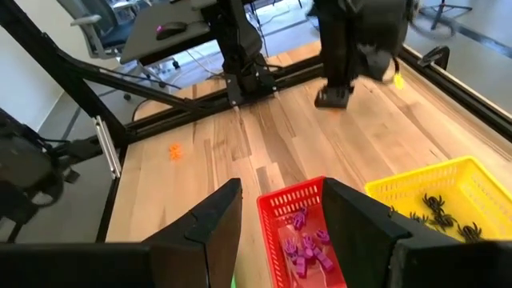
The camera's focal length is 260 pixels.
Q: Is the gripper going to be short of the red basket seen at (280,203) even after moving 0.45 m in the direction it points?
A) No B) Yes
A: A
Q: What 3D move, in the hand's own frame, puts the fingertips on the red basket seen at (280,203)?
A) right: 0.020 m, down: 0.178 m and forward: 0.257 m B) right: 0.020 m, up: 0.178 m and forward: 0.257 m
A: A
